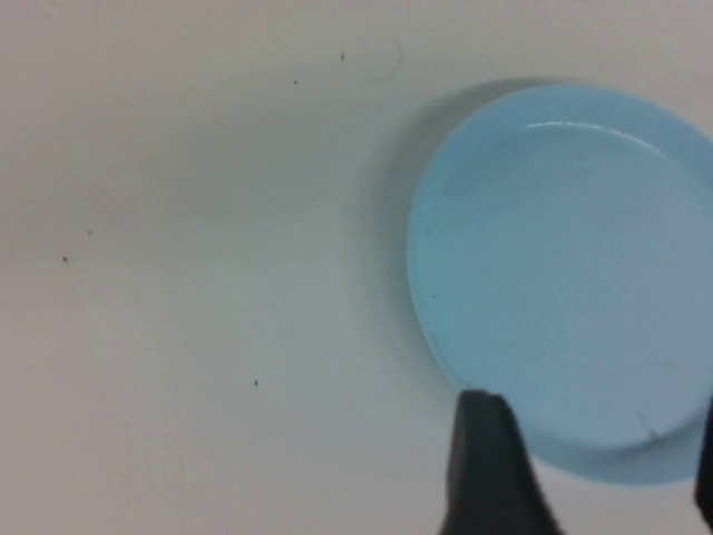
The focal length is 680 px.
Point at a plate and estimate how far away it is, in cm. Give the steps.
Position in the image: (569, 258)
Endpoints: (559, 85), (559, 466)
Apparent size = 466 - 85 = 381 px
Actual size ≈ 18.2 cm
Distance from the camera = focal length × actual size / apparent size = 680 × 18.2 / 381 = 32.5 cm
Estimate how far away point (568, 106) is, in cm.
33.8
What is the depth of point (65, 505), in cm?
24.6
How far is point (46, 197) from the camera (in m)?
0.29
